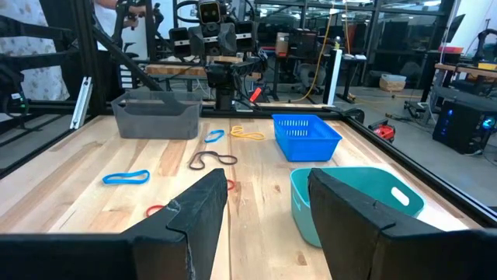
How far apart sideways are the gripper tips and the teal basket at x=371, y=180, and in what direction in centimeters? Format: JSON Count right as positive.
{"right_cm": 17.5}
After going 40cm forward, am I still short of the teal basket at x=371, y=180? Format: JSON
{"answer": false}
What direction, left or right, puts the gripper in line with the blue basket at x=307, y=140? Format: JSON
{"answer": "right"}
